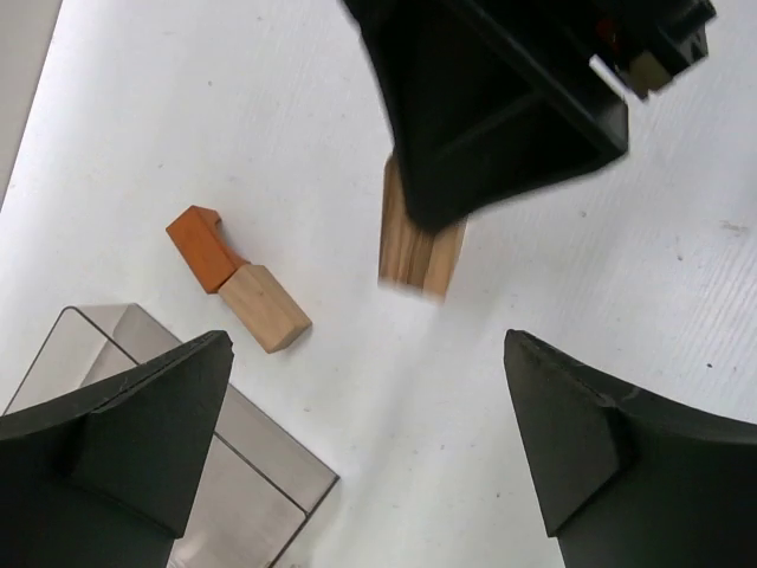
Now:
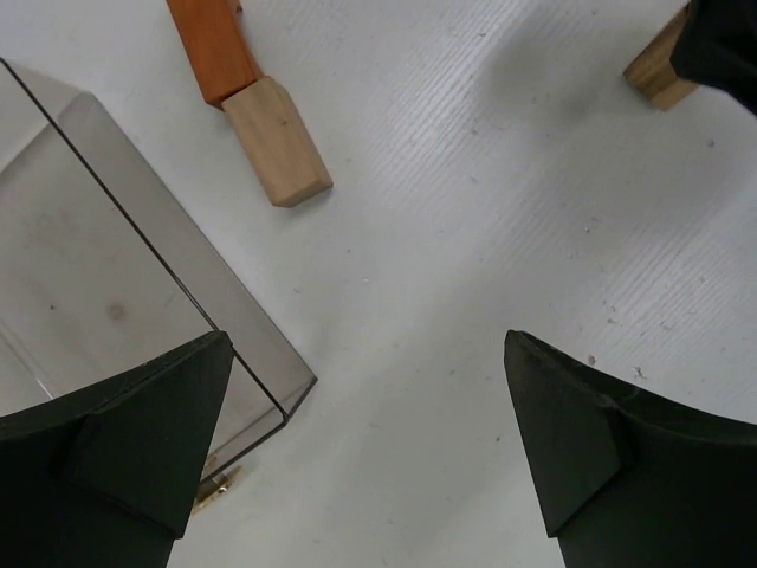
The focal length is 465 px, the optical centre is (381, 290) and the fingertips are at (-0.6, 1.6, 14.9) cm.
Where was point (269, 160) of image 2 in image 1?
[258, 323]
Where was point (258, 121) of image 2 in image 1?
[243, 297]
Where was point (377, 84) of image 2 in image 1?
[324, 243]
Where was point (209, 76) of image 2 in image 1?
[205, 275]
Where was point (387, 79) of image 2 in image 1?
[330, 238]
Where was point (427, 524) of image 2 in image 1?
out of view
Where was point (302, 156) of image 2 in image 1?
[279, 313]
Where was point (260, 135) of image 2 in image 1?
[248, 307]
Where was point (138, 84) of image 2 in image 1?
[163, 289]
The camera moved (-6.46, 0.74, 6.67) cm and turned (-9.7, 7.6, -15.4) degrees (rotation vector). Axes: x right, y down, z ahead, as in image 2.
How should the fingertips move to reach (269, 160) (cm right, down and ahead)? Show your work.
Same point in image 1: (258, 323)
Lens distortion: small
Without the rotation = (258, 323) rotated by (9.7, -7.6, 15.4) degrees = (195, 200)
Parallax in x = 195 - 269 = -74 px
Pixels from centre = 195 - 381 = -186 px
Depth = (focal length · move right - pixels from centre · move ahead) / parallax = (465 · (-6.46) - (-186) · 6.67) / (-74) = (-3003.9 - (-1240.62)) / (-74) = -1763.28 / (-74) = 23.8 cm
Right of the camera = (x - centre x) · depth / focal length = (269 - 381) · 23.8 / 465 = -5.7 cm
Down from the camera = (y - centre y) · depth / focal length = (160 - 290) · 23.8 / 465 = -6.7 cm
Offset = (right, down, depth) - fingertips = (-5.7, -6.7, 23.8) - (-0.6, 1.6, 14.9) = (-5.1, -8.3, 8.9) cm
Between the fingers? no
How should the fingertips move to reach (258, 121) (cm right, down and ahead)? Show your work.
Same point in image 1: (243, 297)
Lens distortion: small
Without the rotation = (243, 297) rotated by (9.7, -7.6, 15.4) degrees = (184, 168)
Parallax in x = 184 - 258 = -74 px
Pixels from centre = 184 - 381 = -197 px
Depth = (focal length · move right - pixels from centre · move ahead) / parallax = (465 · (-6.46) - (-197) · 6.67) / (-74) = (-3003.9 - (-1313.99)) / (-74) = -1689.91 / (-74) = 22.8 cm
Right of the camera = (x - centre x) · depth / focal length = (258 - 381) · 22.8 / 465 = -6.0 cm
Down from the camera = (y - centre y) · depth / focal length = (121 - 290) · 22.8 / 465 = -8.3 cm
Offset = (right, down, depth) - fingertips = (-6.0, -8.3, 22.8) - (-0.6, 1.6, 14.9) = (-5.4, -9.9, 7.9) cm
Between the fingers? no
